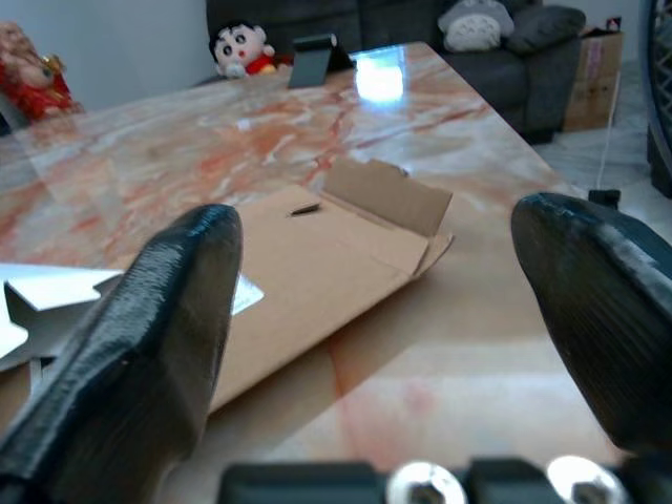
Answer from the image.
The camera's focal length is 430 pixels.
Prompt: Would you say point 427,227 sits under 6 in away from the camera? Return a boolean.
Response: False

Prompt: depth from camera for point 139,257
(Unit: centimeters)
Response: Roughly 7 cm from the viewpoint.

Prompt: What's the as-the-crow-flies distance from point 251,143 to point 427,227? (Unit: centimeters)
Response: It comes to 30 cm.

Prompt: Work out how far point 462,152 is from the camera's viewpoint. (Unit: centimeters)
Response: Approximately 33 cm.

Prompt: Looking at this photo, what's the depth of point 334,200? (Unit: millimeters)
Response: Close to 282 mm.

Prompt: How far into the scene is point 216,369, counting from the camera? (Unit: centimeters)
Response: That's 8 cm.

